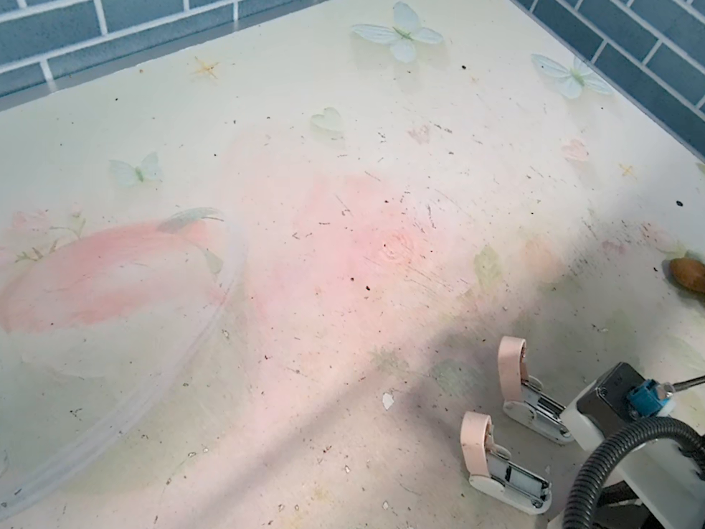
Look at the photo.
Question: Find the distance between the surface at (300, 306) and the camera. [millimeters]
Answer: around 402 mm

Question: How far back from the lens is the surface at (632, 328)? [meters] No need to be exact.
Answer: around 0.46 m

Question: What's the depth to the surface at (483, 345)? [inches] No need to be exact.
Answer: around 16 in

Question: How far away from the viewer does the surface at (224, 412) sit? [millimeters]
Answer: around 346 mm

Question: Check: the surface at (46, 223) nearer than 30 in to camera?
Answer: yes

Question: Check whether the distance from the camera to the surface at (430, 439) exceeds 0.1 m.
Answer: yes

